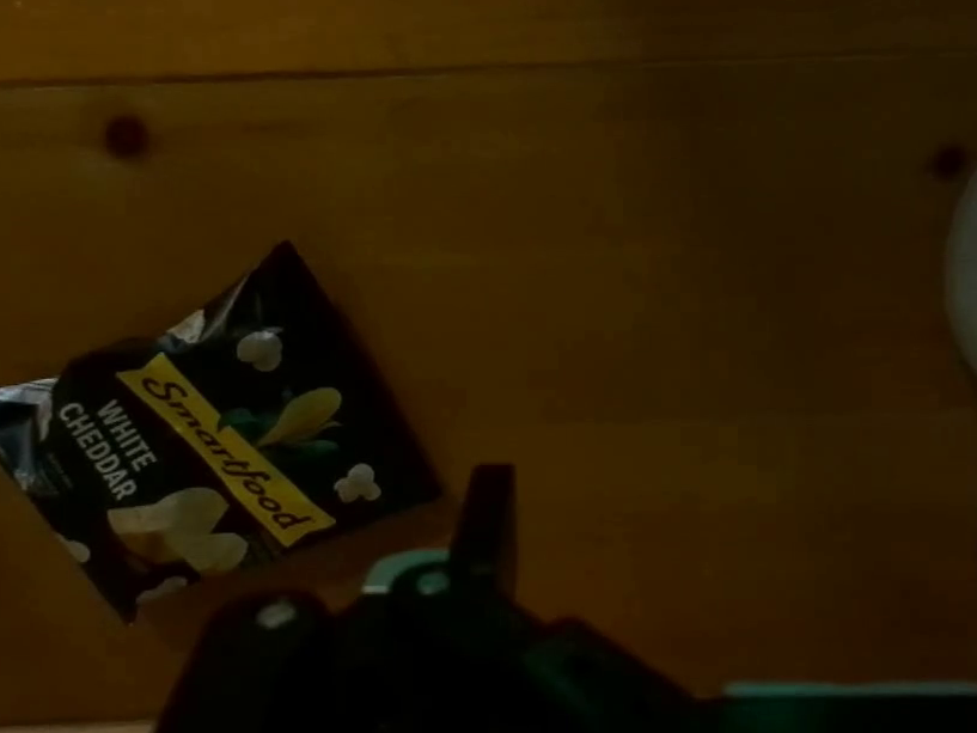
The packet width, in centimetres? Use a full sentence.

The width of the packet is 14.5 cm.

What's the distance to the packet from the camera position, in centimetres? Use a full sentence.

The packet appears at a camera distance of 36.8 cm.

